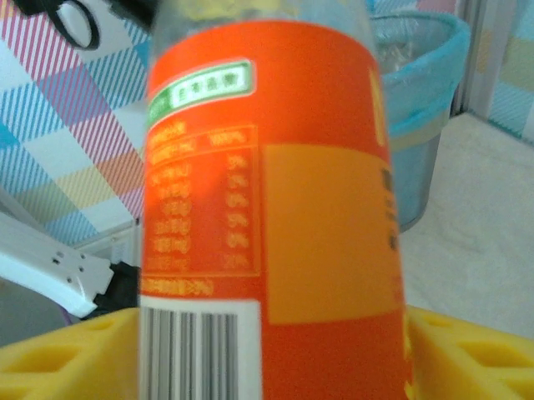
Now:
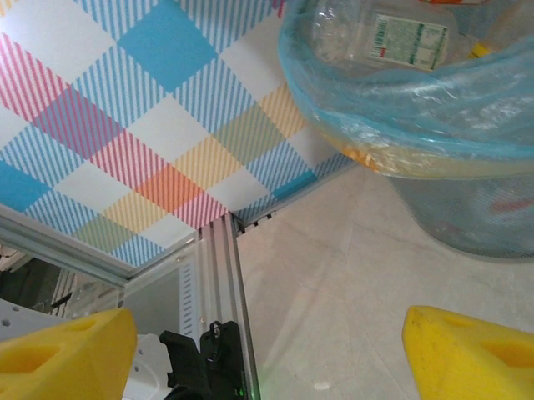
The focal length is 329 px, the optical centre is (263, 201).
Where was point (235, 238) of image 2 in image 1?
hidden
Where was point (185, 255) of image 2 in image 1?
[120, 237]
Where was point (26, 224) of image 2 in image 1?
out of view
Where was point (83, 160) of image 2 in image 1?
[64, 126]
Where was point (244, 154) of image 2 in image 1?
hidden
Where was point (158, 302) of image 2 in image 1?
hidden
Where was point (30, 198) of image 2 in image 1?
out of view
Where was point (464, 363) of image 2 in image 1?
on the gripper
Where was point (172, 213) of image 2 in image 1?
[119, 196]
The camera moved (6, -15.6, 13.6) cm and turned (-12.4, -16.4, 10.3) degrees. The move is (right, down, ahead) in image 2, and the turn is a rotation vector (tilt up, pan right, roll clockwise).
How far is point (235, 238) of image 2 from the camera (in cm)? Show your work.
Same point in image 1: hidden, so can't triangulate
Depth: about 60.1 cm
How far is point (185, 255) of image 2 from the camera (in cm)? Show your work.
Same point in image 1: (120, 237)
Lens distortion: small
Without the rotation = (120, 237) rotated by (12.4, 16.4, -10.3) degrees = (224, 180)
Disparity in y = 180 - 255 = -75 px
Pixels from centre = 180 - 201 = -21 px
Depth = (focal length * move down - pixels from centre * move ahead) / disparity = (329 * (-15.6) - (-21) * 13.6) / (-75) = (-5132.4 - (-285.6)) / (-75) = -4846.8 / (-75) = 64.6 cm
